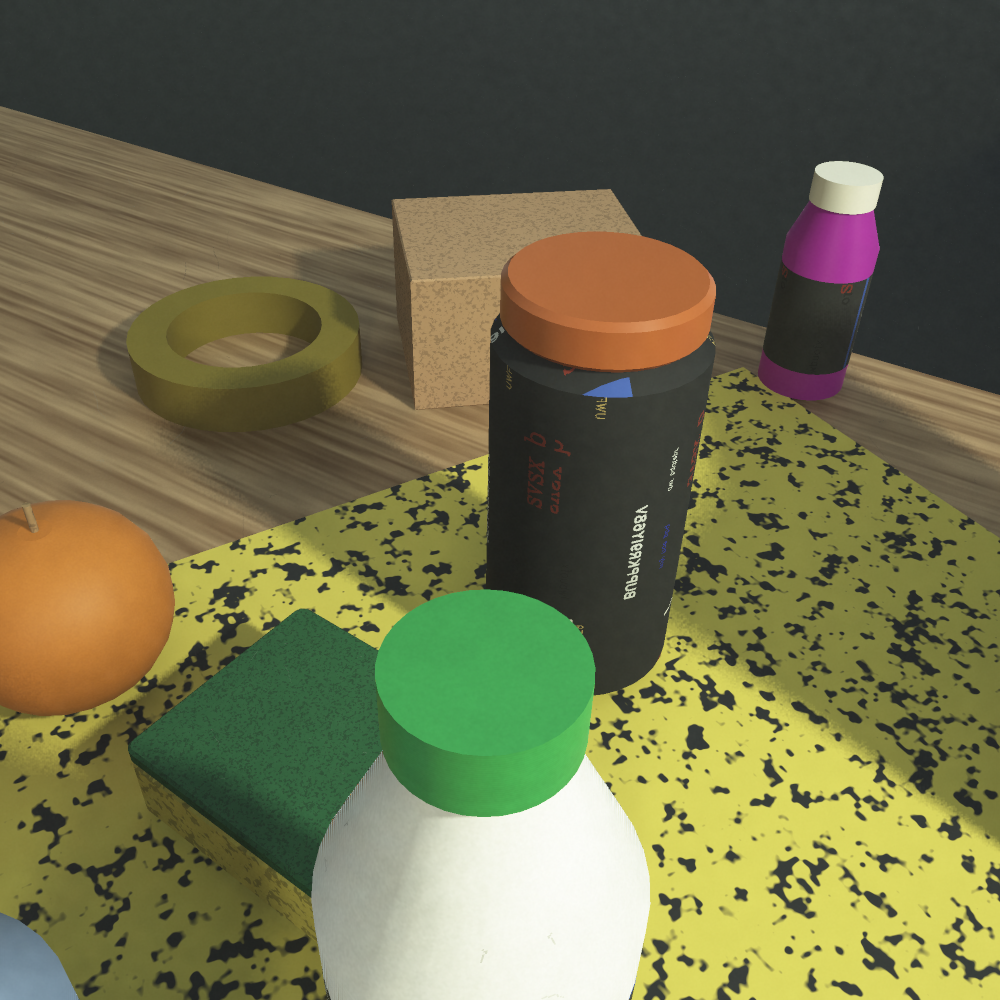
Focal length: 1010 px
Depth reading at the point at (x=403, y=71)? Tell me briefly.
The depth is 116.8 inches.
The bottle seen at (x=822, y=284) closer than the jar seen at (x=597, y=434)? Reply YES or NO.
NO
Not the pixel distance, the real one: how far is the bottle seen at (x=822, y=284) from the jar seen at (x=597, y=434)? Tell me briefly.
They're about 9.4 inches apart.
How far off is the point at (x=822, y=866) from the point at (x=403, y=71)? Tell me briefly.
Around 118.8 inches.
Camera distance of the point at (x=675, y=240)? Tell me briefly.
82.1 inches, roughly.
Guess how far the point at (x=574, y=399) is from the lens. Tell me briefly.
It's 10.7 inches away.
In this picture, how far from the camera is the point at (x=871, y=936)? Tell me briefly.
I'd say 11.3 inches.
